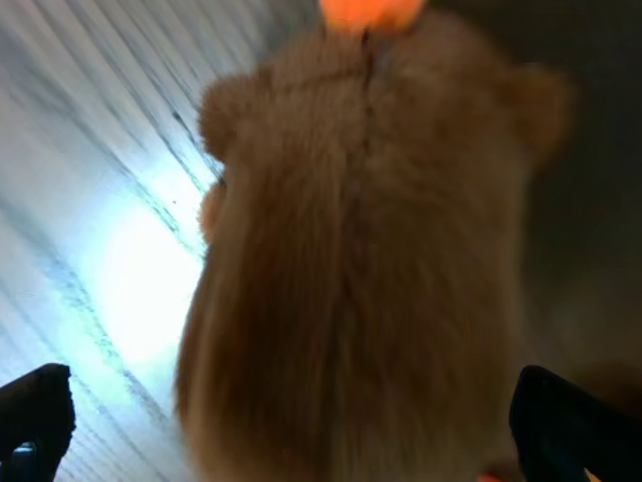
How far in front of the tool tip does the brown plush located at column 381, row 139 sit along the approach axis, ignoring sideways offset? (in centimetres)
Roughly 1.4 cm ahead of the tips.
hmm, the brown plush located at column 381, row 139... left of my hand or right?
I'm going with right.
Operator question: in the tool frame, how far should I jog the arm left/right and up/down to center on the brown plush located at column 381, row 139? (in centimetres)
Go 1.9 cm to the right and 4.9 cm up.
